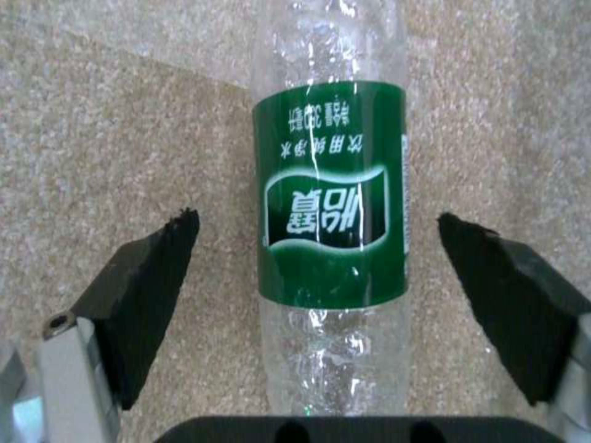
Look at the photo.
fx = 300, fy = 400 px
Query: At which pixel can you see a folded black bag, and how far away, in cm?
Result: There isn't a folded black bag in this view.
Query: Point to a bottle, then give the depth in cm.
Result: (333, 202), 9.7 centimeters
